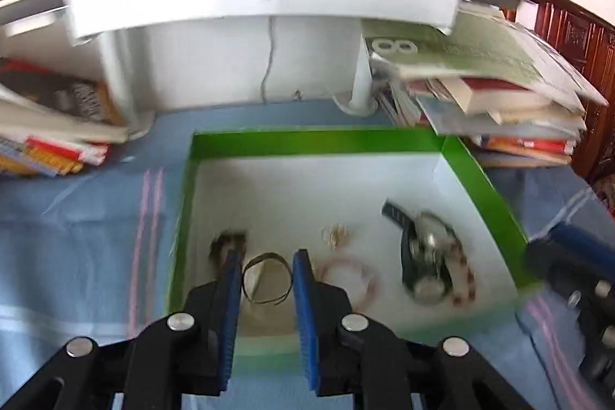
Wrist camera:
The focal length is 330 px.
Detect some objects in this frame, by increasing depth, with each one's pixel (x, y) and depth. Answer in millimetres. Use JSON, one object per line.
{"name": "book", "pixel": [473, 95], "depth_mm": 273}
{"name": "book", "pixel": [480, 43], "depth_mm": 283}
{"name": "book", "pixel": [446, 118], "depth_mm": 321}
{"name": "green and white tray", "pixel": [282, 188], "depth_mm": 352}
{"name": "book", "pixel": [486, 159], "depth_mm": 362}

